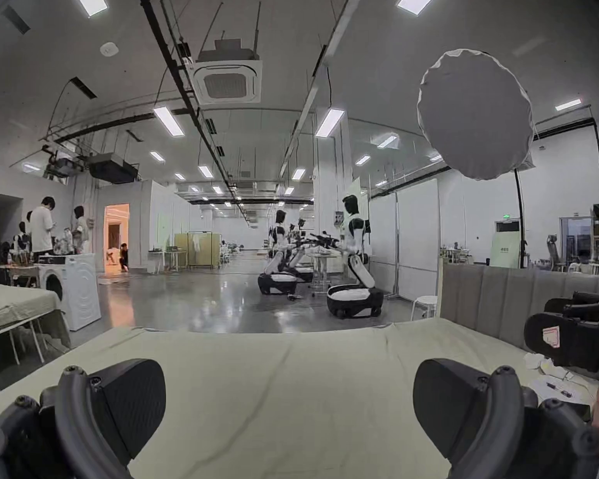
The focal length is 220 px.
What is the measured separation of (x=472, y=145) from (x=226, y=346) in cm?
184.2

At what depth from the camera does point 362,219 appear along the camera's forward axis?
2.62 m

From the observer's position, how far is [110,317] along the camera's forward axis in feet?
6.89

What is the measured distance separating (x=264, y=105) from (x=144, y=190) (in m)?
4.68

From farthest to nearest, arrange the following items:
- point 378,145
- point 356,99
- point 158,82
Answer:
point 378,145, point 356,99, point 158,82

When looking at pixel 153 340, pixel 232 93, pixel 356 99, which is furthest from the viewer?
pixel 356 99

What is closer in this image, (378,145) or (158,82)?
(158,82)

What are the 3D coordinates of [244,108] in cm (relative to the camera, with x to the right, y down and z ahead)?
(-163.7, -408.5, 594.2)

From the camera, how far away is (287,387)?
604 millimetres

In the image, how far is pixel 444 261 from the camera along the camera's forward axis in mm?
1211

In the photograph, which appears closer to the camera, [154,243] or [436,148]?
[436,148]

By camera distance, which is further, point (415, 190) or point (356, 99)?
point (356, 99)

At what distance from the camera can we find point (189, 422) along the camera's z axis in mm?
387

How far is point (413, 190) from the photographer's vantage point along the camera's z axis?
3036mm

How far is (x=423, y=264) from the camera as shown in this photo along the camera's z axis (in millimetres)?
2814

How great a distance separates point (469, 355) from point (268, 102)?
277.08 inches

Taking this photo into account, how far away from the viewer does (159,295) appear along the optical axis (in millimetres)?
3623

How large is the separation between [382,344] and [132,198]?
25.902 feet

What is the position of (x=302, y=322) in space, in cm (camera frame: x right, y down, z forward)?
(4.2, 100.0, 254.3)

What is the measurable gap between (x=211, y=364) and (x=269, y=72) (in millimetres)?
5964

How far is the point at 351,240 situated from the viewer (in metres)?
2.69

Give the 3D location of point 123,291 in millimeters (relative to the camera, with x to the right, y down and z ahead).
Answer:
(-3763, 1049, 3623)

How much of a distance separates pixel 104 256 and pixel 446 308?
8.69 meters
